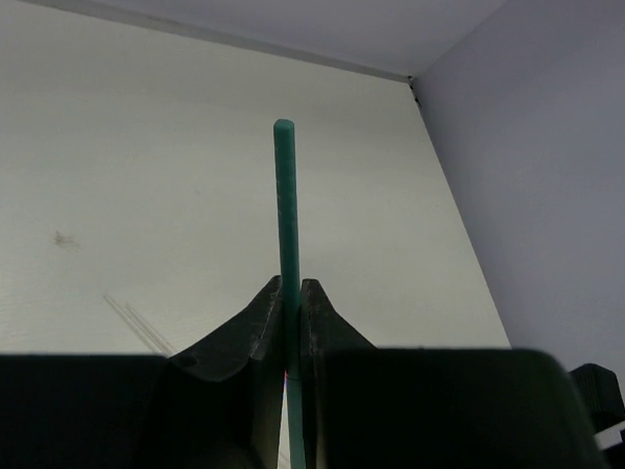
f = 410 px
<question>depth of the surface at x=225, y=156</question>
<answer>roughly 19.1 in</answer>
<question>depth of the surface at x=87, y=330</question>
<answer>roughly 13.4 in</answer>
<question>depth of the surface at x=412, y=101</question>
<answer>roughly 30.7 in</answer>
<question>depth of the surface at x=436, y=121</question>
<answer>roughly 31.7 in</answer>
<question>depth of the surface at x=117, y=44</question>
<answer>roughly 17.9 in</answer>
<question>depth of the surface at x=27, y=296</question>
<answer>roughly 12.8 in</answer>
